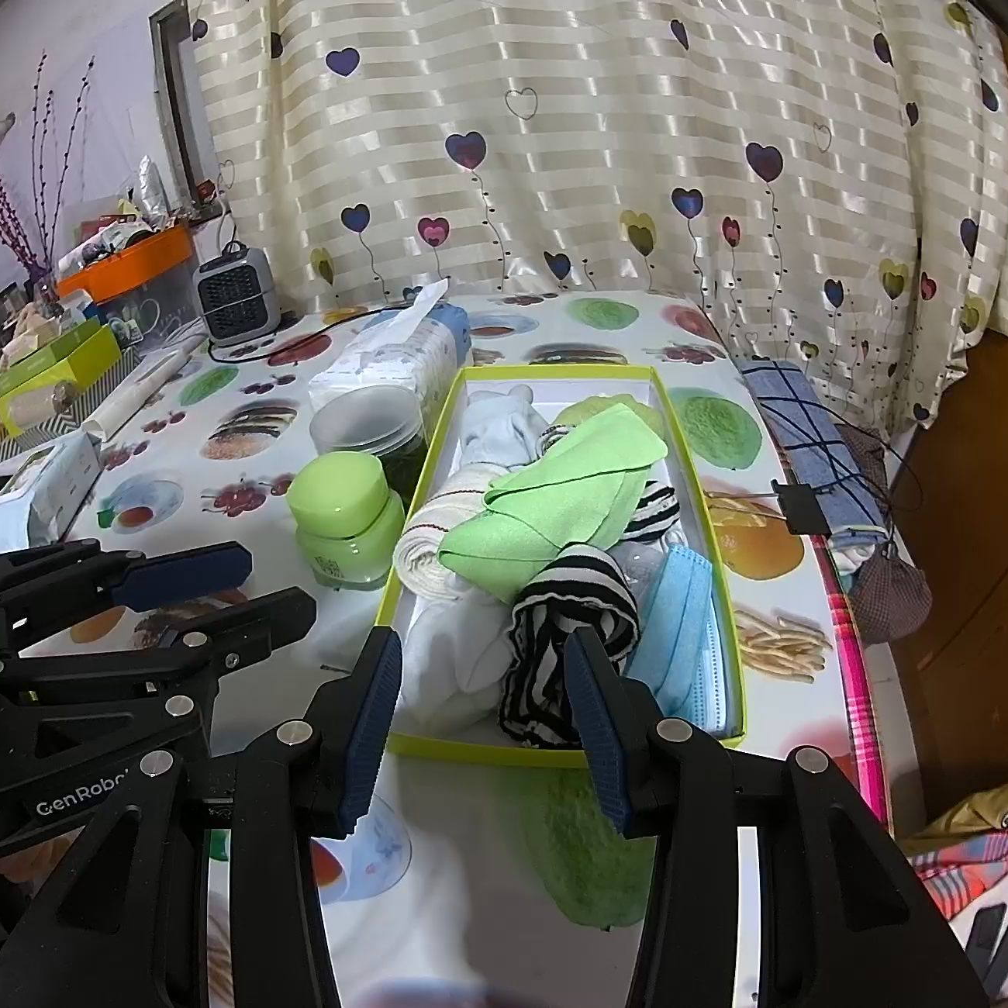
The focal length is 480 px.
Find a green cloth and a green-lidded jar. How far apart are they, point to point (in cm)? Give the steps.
Green cloth: at (582, 491), depth ≈ 17.3 cm
Green-lidded jar: at (346, 509), depth ≈ 21.7 cm
Gap in the image plane ≈ 10.0 cm
Depth gap = 21.7 − 17.3 = 4.4 cm
Total distance = √(gap in the image plane² + depth gap²) = √(10.0² + 4.4²) = 10.9 cm
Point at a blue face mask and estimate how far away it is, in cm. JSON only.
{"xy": [677, 659], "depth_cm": 16.5}
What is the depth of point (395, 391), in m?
0.290
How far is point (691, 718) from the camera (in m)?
0.155
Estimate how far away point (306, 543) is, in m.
0.237
